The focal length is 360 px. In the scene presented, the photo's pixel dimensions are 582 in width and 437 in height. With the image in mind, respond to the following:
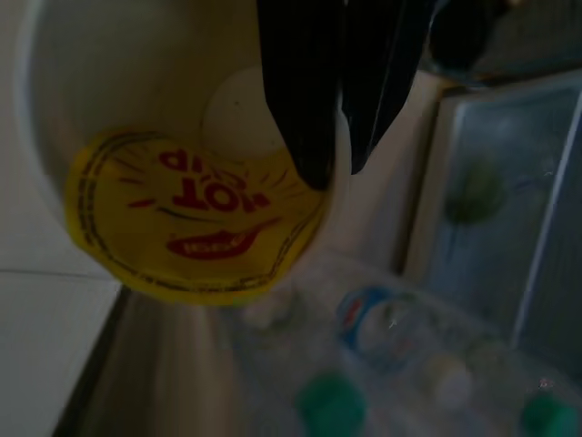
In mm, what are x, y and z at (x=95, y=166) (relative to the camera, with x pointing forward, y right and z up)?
(97, -53, 16)

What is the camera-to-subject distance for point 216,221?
108 millimetres

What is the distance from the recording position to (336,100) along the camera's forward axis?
0.225 feet

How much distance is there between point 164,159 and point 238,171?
0.094 ft

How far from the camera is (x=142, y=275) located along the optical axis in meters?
0.074

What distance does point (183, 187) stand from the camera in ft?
0.377

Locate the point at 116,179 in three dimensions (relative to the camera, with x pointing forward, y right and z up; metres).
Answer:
(0.099, -0.048, 0.012)

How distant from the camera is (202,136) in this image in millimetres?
147

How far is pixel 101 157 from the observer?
0.330 ft

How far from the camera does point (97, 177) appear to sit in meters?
0.094

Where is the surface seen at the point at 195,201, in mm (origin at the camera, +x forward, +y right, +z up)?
(112, -30, 7)

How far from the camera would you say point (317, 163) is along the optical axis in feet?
0.260

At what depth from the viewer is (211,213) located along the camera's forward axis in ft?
0.363
